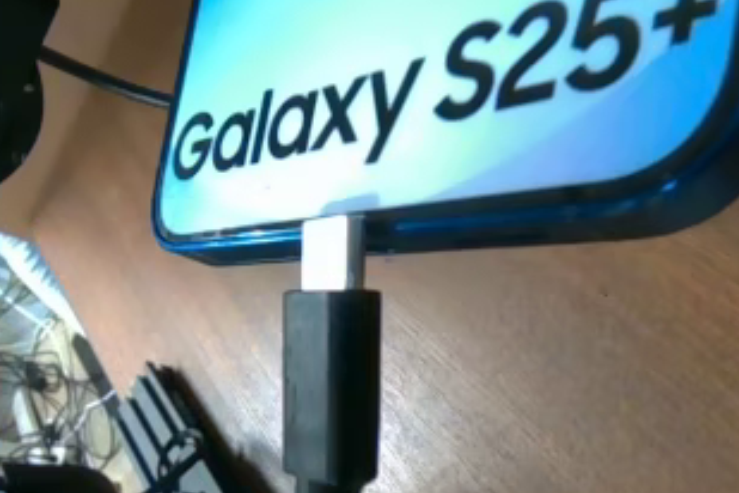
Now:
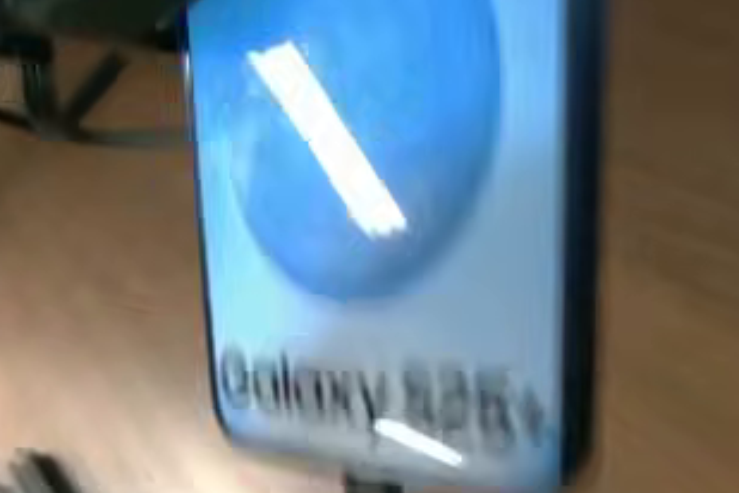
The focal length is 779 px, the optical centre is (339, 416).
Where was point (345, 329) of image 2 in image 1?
moved
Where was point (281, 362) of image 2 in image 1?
moved
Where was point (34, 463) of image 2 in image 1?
[161, 376]
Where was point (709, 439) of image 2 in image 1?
out of view
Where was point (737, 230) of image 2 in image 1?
out of view
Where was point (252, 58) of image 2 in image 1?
out of view
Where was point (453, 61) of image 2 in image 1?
out of view
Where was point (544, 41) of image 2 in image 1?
out of view
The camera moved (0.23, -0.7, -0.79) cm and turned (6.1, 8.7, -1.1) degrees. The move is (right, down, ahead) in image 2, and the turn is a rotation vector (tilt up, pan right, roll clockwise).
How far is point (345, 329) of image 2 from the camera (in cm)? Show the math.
Match in image 1: it moved, so can't triangulate
Estimated depth: about 12.5 cm
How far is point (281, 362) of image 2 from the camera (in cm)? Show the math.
Match in image 1: it moved, so can't triangulate
Estimated depth: about 13.7 cm
